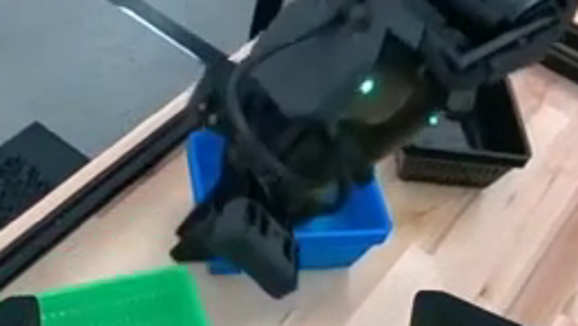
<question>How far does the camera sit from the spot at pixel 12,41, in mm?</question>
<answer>Looking through the camera, the spot at pixel 12,41 is about 1984 mm away.</answer>
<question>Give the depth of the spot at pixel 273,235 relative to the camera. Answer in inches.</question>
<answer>The estimated depth of the spot at pixel 273,235 from the camera is 17.2 in.</answer>
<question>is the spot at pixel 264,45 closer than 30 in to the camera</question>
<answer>yep</answer>
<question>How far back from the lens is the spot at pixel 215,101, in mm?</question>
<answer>The spot at pixel 215,101 sits 451 mm from the camera.</answer>
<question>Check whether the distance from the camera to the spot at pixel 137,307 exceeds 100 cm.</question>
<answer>nope</answer>
